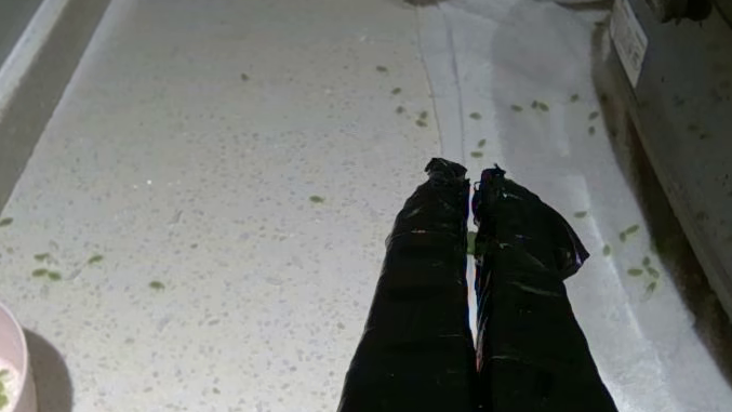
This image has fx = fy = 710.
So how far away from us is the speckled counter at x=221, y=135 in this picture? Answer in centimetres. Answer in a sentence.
The speckled counter at x=221, y=135 sits 47.5 cm from the camera.
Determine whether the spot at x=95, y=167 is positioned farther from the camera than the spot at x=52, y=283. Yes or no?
yes
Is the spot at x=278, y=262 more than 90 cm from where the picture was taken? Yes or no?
no
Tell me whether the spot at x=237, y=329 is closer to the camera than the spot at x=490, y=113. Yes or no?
yes
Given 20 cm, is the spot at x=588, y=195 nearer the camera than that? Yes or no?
no
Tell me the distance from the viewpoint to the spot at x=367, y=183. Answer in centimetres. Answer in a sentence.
Looking through the camera, the spot at x=367, y=183 is about 43.9 cm away.
